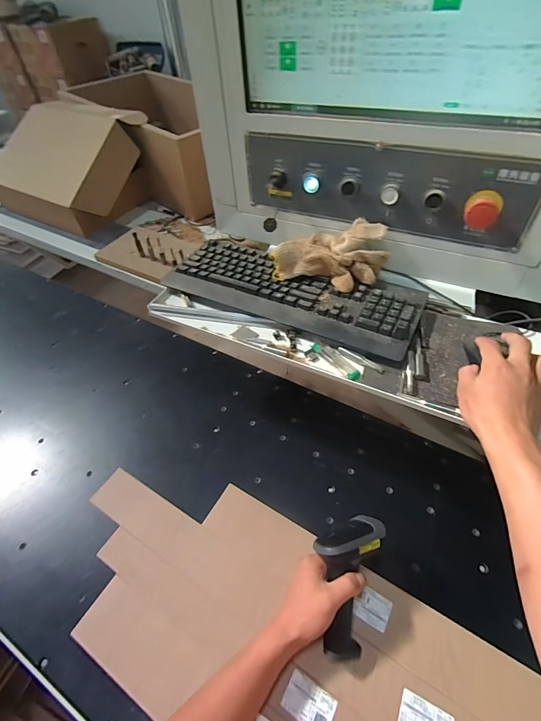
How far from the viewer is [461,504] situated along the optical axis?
0.594 m

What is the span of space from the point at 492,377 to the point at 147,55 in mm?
2638

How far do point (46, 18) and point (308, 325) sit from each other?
8.524 feet

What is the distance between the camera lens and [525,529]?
31.7cm

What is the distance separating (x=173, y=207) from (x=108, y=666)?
3.305ft

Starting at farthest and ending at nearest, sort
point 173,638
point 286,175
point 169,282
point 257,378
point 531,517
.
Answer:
1. point 257,378
2. point 169,282
3. point 286,175
4. point 173,638
5. point 531,517

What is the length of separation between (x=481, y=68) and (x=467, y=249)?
0.225 meters

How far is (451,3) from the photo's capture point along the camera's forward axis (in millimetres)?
382

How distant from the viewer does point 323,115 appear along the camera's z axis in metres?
0.514

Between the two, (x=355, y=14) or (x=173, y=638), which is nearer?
(x=355, y=14)

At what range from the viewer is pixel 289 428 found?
0.707m

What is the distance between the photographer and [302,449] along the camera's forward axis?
674 mm

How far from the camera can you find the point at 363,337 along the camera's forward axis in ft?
1.708

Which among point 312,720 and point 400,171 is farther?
point 400,171

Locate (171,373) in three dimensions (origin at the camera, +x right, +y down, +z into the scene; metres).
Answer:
(-0.233, 0.030, 0.815)

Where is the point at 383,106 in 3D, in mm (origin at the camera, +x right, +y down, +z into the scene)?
(154, -345, 474)

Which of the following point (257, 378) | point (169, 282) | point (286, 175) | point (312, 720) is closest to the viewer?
point (312, 720)

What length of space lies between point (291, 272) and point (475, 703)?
2.088 feet

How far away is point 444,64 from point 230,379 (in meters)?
0.617

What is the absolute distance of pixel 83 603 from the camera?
1.708ft

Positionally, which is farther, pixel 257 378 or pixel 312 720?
pixel 257 378

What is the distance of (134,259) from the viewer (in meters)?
0.837

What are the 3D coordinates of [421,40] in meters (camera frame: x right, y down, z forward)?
(0.179, -0.381, 0.413)
